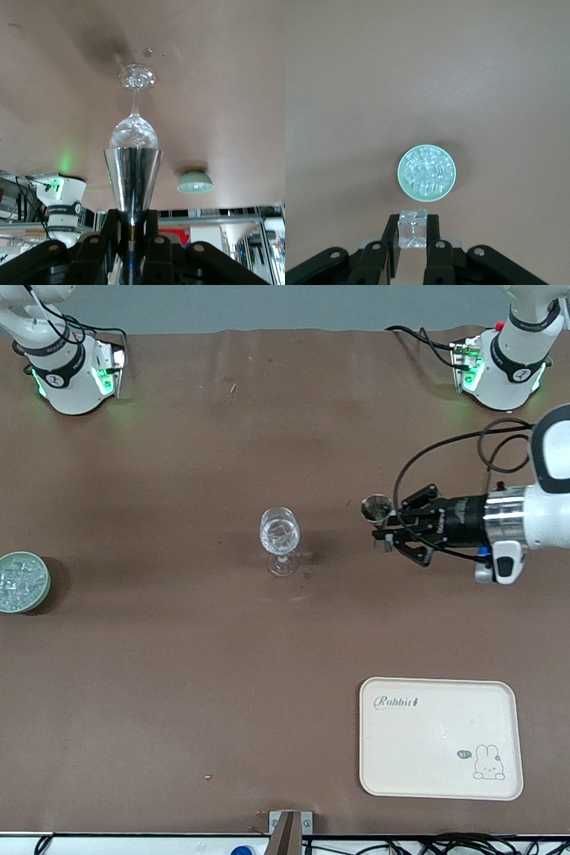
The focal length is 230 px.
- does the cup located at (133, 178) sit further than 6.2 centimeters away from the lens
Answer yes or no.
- Yes
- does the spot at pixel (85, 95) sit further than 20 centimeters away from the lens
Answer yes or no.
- Yes
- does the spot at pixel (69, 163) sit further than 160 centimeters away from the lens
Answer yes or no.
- No
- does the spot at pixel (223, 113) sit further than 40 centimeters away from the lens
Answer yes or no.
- Yes
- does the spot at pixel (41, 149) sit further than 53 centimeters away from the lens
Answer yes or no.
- Yes
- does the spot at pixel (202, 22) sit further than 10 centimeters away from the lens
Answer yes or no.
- Yes
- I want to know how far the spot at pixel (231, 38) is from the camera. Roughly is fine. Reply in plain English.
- In this image, the depth of the spot at pixel (231, 38) is roughly 35 centimeters.
